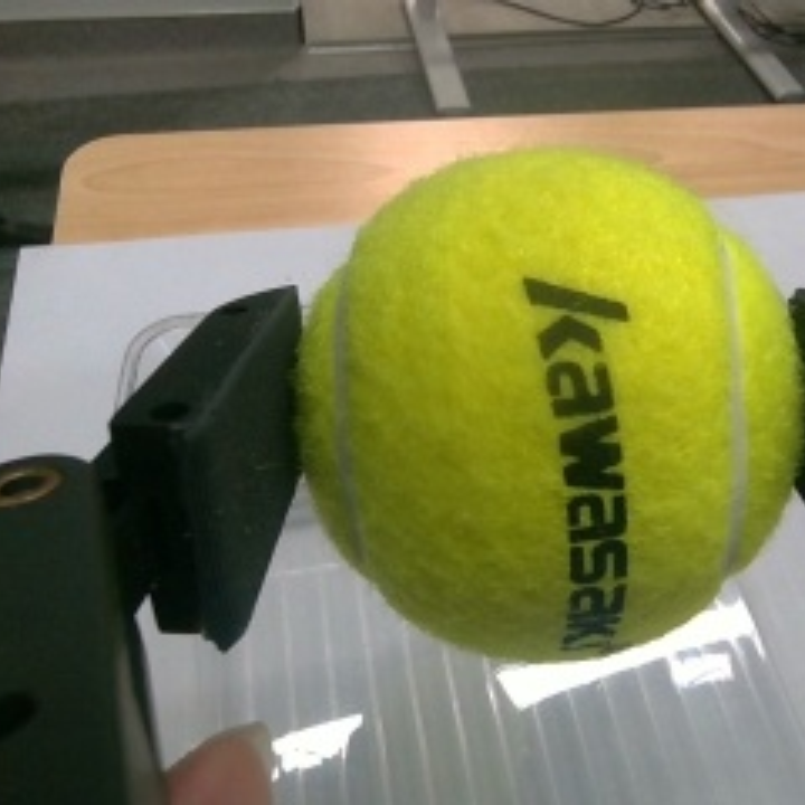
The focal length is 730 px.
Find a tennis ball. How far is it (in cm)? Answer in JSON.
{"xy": [548, 387], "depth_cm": 6.3}
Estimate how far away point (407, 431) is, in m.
0.066
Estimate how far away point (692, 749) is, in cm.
18.7
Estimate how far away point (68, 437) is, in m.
0.229
